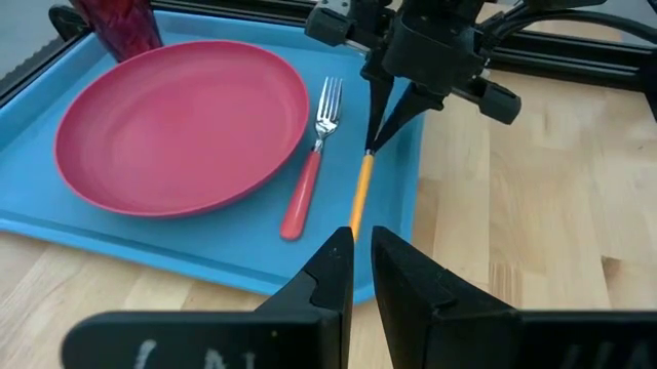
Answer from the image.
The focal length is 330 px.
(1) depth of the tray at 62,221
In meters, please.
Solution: ~0.305 m
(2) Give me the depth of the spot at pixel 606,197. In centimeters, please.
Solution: ~32.2 cm
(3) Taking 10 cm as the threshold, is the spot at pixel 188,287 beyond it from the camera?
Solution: yes
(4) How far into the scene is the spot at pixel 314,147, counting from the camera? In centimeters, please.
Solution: ~34.8 cm
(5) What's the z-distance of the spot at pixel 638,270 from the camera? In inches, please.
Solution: ~11.0 in
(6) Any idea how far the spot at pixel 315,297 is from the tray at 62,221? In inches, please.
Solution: ~13.6 in
